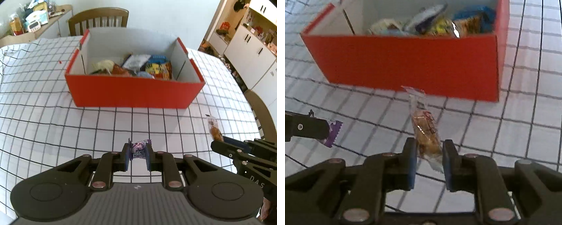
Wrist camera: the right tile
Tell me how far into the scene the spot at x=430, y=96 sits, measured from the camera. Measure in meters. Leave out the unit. 0.337
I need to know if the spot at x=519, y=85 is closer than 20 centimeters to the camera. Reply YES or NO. NO
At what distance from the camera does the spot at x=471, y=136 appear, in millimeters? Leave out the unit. 286
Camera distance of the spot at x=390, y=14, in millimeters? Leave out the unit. 486
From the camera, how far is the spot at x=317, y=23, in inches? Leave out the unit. 13.5
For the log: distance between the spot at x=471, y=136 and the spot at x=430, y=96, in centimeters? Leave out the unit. 8.6
